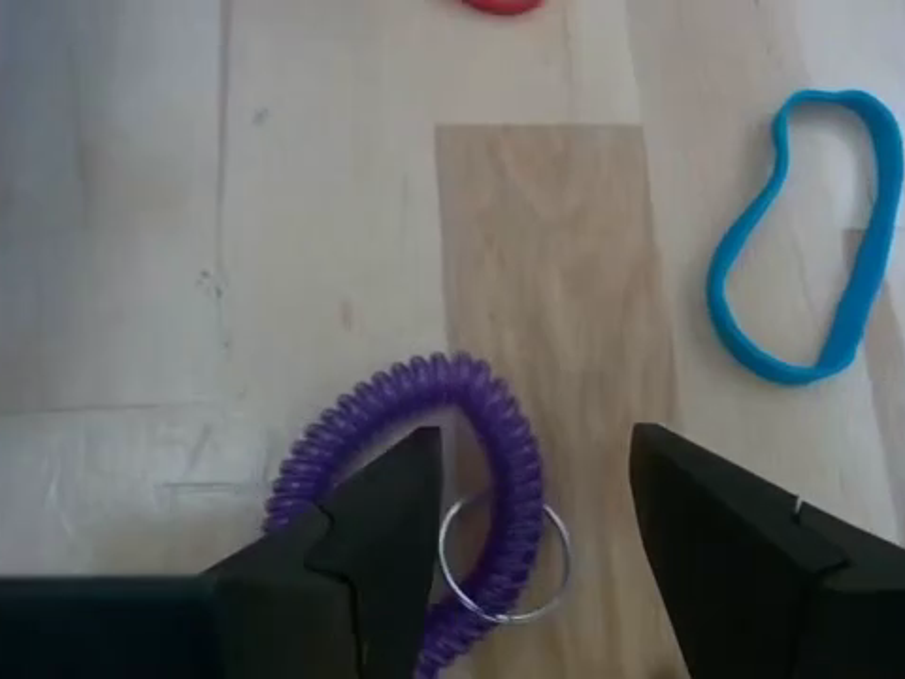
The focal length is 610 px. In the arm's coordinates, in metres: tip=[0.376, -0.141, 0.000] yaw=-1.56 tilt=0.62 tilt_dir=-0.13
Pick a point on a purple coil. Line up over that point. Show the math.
Purple coil: at (432, 383)
Where the gripper would land: (540, 454)
Offset right in the image ≈ -0.021 m
Offset up in the image ≈ 0.012 m
Image right, in the arm's axes = (cos(yaw), sin(yaw)) = (cos(-1.56), sin(-1.56)) = (0.011, -1.000)
Image up, in the arm's axes = (-sin(yaw), cos(yaw)) = (1.000, 0.011)
Move = offset right × image right + offset up × image up = -0.021 × (0.011, -1.000) + 0.012 × (1.000, 0.011) = (0.012, 0.021) m
Goal = tip + move = (0.376, -0.141) + (0.012, 0.021) = (0.388, -0.120) m
Distance to move = √(0.012² + 0.021²) = 0.024 m
Already lined up (within 0.02 m)? 0.024 ≥ 0.02, so no
